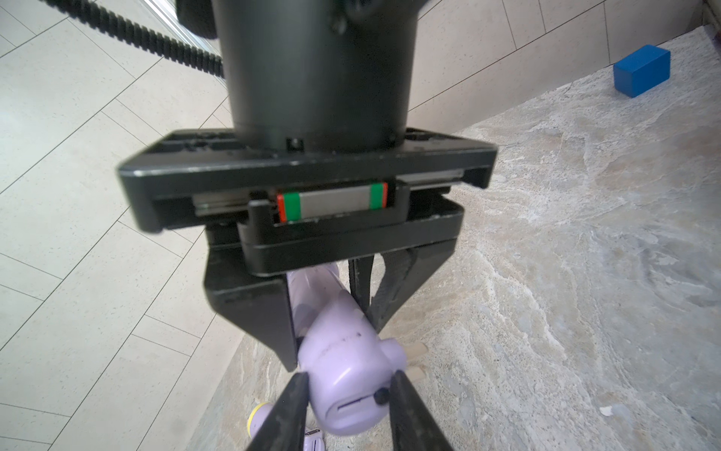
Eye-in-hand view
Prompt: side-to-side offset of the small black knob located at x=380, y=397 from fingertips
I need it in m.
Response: Right 0.01 m.

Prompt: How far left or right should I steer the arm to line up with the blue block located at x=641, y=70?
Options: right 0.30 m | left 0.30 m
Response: right 0.30 m

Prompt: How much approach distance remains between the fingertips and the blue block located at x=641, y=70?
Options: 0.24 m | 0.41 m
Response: 0.24 m

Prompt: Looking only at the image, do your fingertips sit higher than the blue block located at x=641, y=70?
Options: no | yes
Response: no

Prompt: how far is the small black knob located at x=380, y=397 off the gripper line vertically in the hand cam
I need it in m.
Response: Down 0.01 m.

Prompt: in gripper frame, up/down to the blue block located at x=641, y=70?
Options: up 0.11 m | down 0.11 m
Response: up 0.11 m

